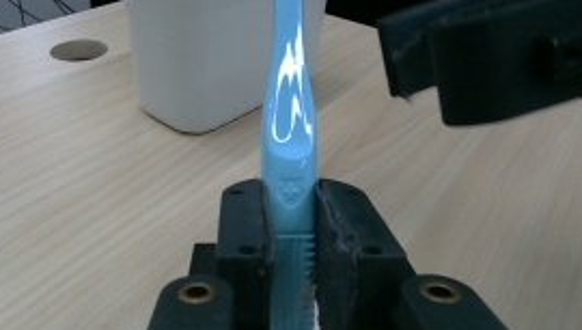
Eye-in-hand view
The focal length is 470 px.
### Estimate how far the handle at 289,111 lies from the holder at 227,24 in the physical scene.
approximately 19.9 cm

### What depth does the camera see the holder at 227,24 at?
approximately 27.6 cm

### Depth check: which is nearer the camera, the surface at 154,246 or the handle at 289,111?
the handle at 289,111

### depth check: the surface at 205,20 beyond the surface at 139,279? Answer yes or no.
yes

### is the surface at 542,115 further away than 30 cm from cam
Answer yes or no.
yes

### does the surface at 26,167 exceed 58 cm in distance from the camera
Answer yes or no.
no

